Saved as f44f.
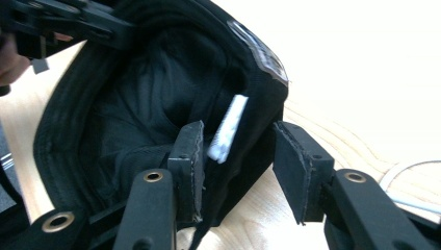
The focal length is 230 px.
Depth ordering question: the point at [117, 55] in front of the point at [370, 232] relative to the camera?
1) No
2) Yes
1) No

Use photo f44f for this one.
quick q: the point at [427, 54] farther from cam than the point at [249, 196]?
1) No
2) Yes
2) Yes

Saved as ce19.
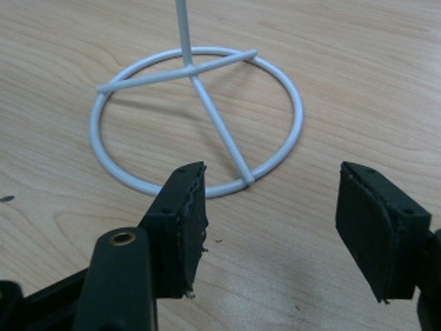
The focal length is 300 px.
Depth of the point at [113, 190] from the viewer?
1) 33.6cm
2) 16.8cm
2) 16.8cm

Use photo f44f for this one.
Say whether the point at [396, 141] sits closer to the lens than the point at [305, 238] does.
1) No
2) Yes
1) No

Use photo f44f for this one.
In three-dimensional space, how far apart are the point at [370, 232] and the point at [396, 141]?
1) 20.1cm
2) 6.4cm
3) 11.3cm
1) 20.1cm

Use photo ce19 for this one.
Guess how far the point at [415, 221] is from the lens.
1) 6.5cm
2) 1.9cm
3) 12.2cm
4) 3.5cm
1) 6.5cm

